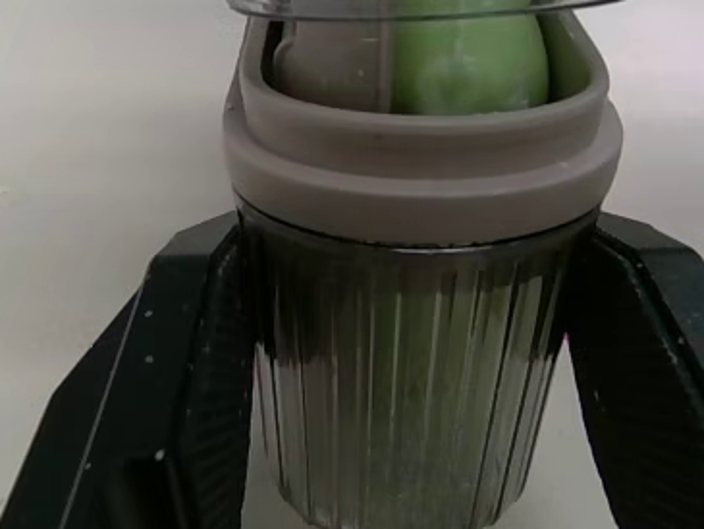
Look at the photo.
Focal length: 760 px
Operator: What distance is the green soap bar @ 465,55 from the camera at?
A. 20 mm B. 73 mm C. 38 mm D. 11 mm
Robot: B
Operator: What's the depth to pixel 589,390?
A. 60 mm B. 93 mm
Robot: B
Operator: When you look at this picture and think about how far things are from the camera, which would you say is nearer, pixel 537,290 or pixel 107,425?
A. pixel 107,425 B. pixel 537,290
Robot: A
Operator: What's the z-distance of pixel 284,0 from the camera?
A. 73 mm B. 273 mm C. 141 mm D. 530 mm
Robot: A
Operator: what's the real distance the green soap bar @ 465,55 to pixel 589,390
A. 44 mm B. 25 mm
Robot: A
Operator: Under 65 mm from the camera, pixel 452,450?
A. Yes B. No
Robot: B
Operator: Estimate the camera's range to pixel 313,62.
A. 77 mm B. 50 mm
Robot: A
